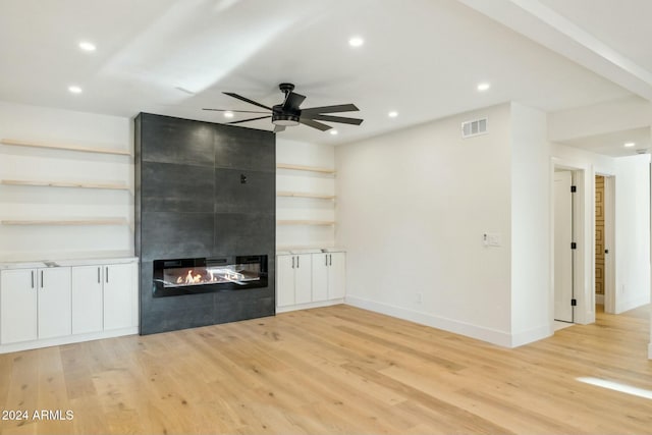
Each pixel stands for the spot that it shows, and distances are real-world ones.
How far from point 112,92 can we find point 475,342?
16.1 ft

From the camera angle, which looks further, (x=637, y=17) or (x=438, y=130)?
(x=438, y=130)

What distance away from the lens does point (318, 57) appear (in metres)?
3.38

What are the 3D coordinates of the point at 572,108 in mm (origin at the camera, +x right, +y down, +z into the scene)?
(2913, -1291, 4809)

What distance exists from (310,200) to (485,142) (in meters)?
3.16

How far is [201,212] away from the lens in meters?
5.49

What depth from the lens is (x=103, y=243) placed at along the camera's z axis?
5219 mm

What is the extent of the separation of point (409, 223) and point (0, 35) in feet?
15.7

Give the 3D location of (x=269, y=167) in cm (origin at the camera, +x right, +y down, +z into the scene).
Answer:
(-86, -76, 615)

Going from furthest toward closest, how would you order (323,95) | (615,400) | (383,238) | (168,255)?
(383,238), (168,255), (323,95), (615,400)

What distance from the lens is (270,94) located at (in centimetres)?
433

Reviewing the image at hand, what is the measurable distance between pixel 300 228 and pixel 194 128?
7.95 ft

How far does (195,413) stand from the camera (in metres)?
2.96

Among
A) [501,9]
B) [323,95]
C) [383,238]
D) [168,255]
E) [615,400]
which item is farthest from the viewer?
[383,238]

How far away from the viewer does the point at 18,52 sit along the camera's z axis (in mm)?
3326

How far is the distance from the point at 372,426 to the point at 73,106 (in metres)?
4.80

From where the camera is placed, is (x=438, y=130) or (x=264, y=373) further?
(x=438, y=130)

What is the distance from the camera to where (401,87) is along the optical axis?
13.5ft

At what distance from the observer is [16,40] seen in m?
3.10

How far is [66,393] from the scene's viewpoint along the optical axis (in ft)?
10.8

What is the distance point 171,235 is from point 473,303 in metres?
3.89

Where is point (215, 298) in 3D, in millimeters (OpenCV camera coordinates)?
(-1526, 1125, 5605)

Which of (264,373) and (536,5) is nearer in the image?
(536,5)
